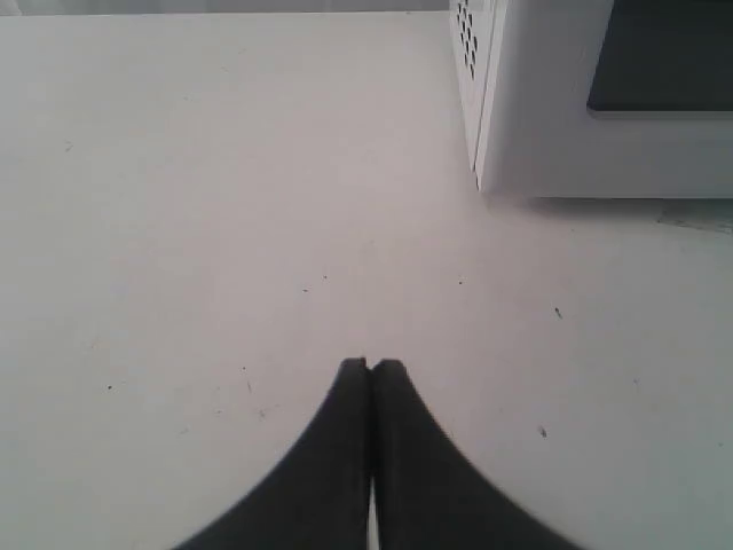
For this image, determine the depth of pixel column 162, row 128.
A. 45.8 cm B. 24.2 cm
A
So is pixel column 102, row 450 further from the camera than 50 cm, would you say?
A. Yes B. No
B
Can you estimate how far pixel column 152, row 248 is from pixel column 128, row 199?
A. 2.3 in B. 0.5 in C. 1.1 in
A
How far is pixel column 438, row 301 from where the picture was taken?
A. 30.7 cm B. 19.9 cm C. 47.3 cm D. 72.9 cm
A
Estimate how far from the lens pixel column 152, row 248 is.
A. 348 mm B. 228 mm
A
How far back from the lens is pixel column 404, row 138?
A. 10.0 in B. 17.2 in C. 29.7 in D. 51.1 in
B
